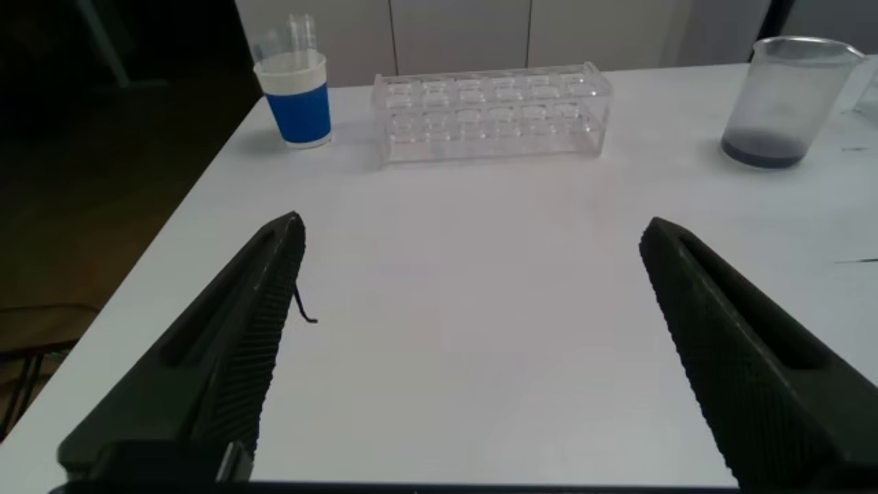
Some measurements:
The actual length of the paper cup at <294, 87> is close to 10 centimetres.
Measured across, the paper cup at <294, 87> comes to 6 centimetres.
